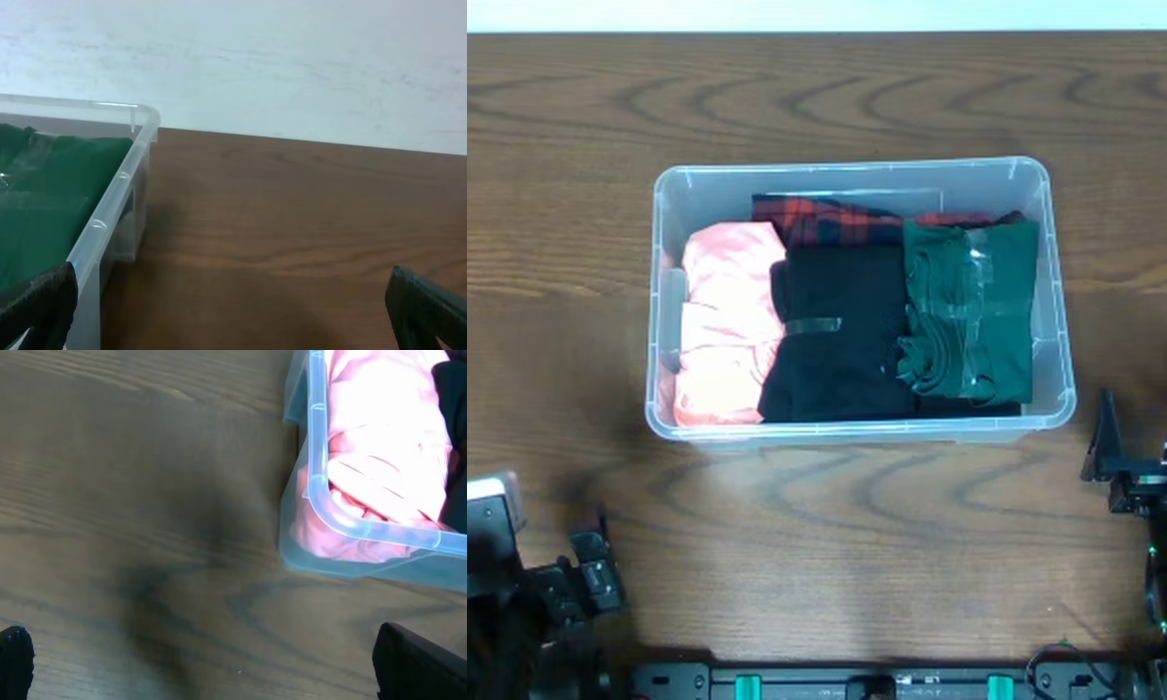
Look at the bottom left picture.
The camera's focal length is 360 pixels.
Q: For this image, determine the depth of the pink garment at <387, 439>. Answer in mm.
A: 257mm
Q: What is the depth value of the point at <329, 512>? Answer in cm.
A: 21.8cm
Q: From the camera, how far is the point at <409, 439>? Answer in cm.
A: 26.2cm
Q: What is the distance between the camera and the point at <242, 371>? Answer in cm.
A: 43.0cm
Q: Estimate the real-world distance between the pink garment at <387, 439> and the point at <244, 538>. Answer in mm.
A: 148mm
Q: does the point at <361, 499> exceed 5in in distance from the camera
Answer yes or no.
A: yes
